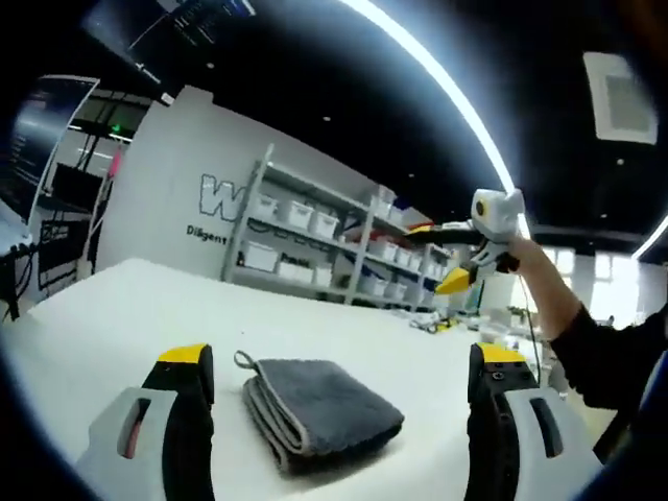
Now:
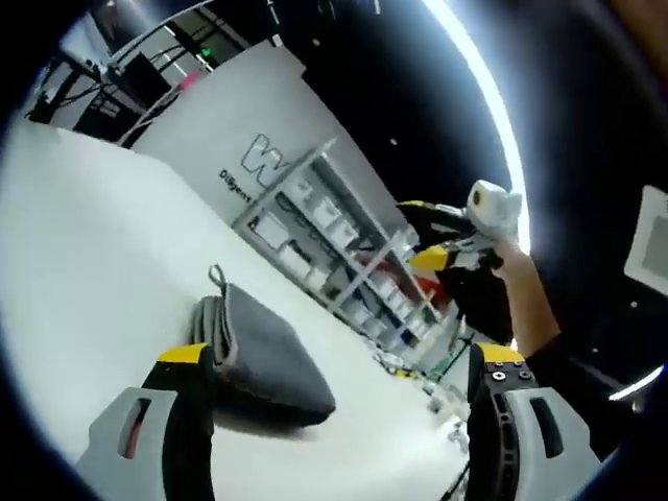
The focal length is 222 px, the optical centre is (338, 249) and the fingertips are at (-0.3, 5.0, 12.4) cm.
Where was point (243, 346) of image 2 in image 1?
[306, 419]
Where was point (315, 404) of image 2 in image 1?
[386, 424]
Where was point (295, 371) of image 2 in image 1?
[356, 406]
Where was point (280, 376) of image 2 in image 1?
[346, 421]
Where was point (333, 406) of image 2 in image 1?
[401, 416]
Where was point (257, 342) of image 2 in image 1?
[313, 404]
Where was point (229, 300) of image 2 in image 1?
[266, 376]
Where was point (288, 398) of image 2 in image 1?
[362, 435]
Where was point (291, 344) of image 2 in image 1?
[340, 383]
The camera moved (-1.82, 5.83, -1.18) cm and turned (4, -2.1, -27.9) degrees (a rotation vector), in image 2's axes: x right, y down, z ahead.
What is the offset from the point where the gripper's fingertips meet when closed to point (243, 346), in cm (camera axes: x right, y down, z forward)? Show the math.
Match in image 1: (306, 419)
Lens distortion: too large to triangulate
Depth ≈ 17.6 cm
Right of the camera ≈ -8.6 cm
Down from the camera ≈ 8.9 cm
Offset = (right, down, depth) - fingertips = (-8.6, 8.9, 17.6) - (-0.3, 5.0, 12.4) = (-8.3, 3.9, 5.2) cm
Between the fingers? no
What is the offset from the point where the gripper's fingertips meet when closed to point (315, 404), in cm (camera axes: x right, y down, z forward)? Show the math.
Match in image 1: (386, 424)
Lens distortion: too large to triangulate
Depth ≈ 18.6 cm
Right of the camera ≈ -2.3 cm
Down from the camera ≈ 15.8 cm
Offset = (right, down, depth) - fingertips = (-2.3, 15.8, 18.6) - (-0.3, 5.0, 12.4) = (-2.0, 10.8, 6.2) cm
Between the fingers? no
